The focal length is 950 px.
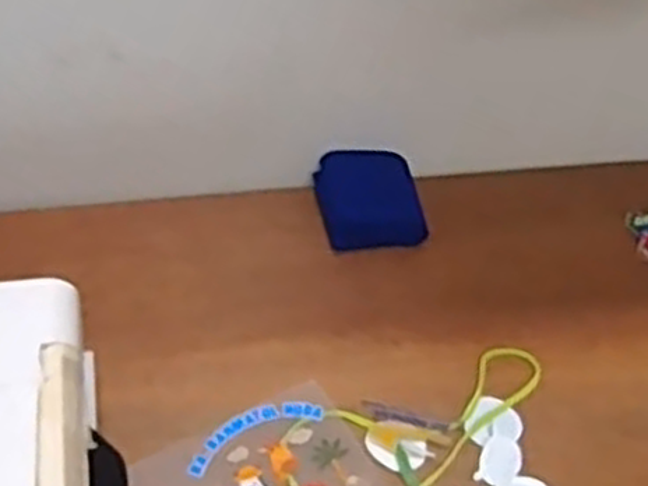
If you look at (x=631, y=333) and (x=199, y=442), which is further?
(x=631, y=333)

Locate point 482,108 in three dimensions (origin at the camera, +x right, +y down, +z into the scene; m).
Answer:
(0.178, -0.159, 1.145)

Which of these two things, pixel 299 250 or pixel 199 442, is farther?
pixel 299 250

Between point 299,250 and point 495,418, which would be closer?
point 495,418

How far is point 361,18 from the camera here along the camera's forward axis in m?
1.05

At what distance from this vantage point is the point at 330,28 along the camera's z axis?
1.05 m

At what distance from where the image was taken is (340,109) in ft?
3.63

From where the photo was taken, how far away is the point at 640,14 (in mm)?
1110

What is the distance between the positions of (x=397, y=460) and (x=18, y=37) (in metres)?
0.56

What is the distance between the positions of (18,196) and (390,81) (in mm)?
445

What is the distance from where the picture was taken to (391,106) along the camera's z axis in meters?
1.12

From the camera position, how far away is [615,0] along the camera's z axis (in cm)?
109.5

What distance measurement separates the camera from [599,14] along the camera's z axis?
3.613 ft

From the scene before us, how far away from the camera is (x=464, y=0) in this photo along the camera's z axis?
3.495 feet

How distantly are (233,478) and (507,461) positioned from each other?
254 mm

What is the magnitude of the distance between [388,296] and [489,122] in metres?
0.26

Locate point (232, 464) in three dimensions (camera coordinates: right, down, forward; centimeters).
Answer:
(-8.9, 20.6, 89.2)

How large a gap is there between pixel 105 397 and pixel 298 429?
18.9 cm

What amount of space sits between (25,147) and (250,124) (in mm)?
257

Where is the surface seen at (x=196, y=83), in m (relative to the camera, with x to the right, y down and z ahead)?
(-0.146, -0.179, 1.048)

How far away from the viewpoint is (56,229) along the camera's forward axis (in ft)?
3.45
